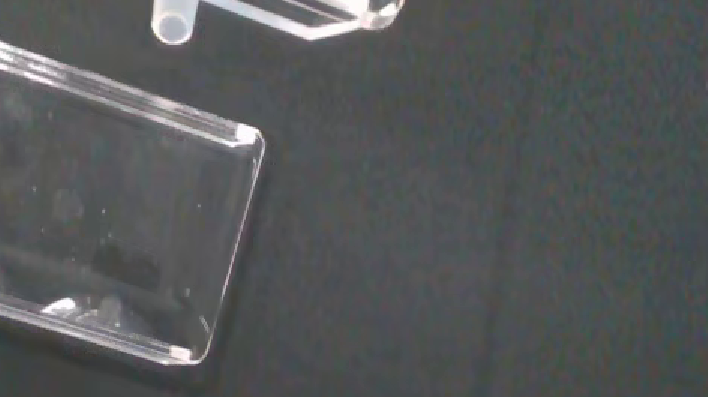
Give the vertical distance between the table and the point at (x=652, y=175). ~0.0 centimetres
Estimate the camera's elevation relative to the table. ~30.4 centimetres
